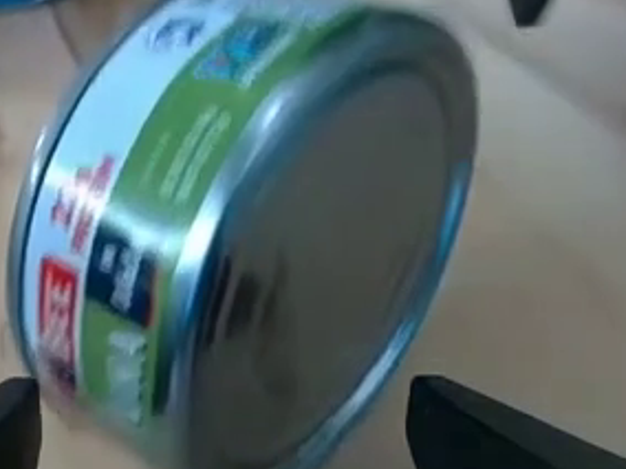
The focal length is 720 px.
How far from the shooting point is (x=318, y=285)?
109 mm

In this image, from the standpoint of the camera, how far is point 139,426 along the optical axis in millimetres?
91

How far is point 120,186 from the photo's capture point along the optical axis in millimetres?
89

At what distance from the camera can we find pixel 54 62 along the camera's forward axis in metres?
0.282

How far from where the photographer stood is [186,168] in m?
0.086

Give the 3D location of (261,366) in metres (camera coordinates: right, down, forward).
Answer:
(-0.008, 0.019, 0.102)

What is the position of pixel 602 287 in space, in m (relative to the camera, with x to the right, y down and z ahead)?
(0.063, 0.012, 0.174)

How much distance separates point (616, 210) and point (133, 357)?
0.474ft

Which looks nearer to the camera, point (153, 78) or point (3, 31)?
point (153, 78)

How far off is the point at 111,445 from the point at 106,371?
6.3cm

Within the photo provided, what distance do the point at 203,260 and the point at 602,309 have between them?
0.377 ft

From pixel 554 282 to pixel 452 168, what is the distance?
55 mm

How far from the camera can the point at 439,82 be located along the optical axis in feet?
0.388

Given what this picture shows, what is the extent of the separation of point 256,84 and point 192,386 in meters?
0.038

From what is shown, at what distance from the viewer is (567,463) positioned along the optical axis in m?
0.080

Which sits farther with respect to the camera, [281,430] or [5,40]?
[5,40]

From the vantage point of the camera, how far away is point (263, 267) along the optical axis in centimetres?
9.3

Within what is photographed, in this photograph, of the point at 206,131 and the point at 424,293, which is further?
the point at 424,293

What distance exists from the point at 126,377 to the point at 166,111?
34 mm

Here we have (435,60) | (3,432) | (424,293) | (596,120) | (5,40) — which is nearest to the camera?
(3,432)

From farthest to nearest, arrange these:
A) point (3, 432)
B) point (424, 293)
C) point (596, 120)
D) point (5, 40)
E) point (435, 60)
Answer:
1. point (5, 40)
2. point (596, 120)
3. point (424, 293)
4. point (435, 60)
5. point (3, 432)

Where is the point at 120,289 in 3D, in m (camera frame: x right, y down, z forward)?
(-0.024, 0.007, 0.087)

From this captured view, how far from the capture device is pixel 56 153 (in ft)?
0.309
